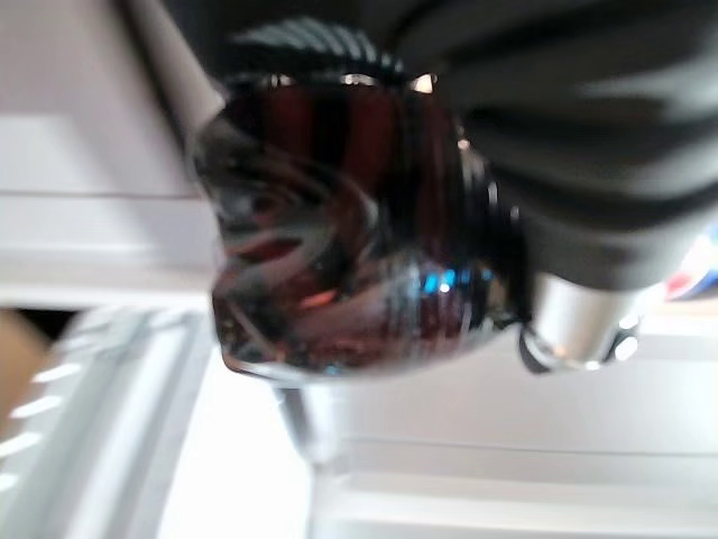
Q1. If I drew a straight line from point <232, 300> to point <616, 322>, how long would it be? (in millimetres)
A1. 95 millimetres

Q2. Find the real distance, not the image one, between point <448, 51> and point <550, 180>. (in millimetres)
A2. 27 millimetres

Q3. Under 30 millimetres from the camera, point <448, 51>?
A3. no

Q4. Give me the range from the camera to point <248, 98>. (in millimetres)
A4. 81 millimetres

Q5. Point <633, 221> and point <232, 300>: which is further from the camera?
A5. point <232, 300>

